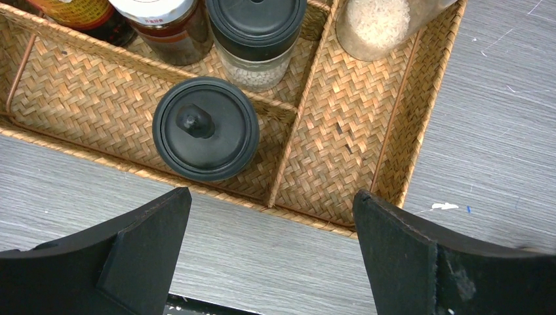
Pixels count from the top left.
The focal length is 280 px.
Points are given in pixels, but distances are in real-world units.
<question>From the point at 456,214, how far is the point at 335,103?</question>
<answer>6.8 inches</answer>
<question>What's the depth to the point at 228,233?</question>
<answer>10.8 inches</answer>
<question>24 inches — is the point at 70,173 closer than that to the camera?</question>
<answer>Yes</answer>
